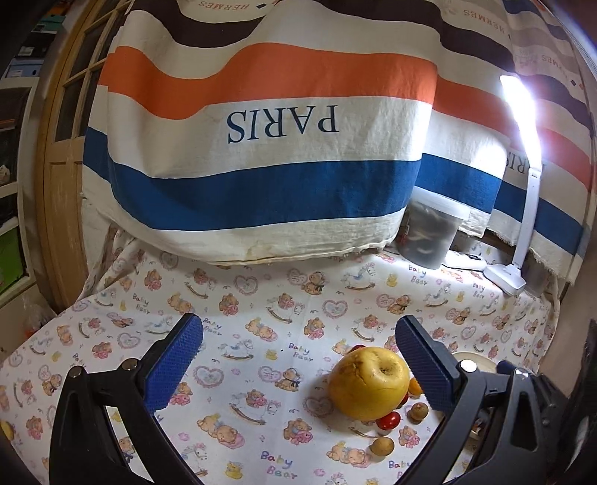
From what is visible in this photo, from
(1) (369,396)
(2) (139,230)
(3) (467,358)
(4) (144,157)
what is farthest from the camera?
(3) (467,358)

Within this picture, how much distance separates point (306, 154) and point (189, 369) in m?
0.28

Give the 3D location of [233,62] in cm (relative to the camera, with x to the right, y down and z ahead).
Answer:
(-6.5, -18.8, 16.7)

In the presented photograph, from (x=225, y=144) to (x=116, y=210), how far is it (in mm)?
193

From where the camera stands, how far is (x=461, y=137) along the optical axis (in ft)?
0.89

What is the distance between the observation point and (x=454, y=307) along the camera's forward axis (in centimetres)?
29.9

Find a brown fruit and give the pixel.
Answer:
[383, 446]

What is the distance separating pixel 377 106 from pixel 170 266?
362mm

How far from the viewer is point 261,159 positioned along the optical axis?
22.9cm

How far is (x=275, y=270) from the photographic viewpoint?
31.2 cm

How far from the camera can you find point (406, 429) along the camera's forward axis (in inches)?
7.36

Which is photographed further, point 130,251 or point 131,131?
point 130,251

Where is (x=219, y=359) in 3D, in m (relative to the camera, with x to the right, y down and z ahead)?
(-0.098, 0.139, 0.254)

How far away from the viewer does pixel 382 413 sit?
0.18m

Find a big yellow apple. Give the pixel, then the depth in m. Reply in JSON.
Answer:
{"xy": [368, 382], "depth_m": 0.187}

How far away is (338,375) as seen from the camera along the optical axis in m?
0.21

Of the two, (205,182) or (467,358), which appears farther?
(467,358)

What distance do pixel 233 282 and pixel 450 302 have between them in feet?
1.11

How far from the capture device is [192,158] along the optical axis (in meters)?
0.21
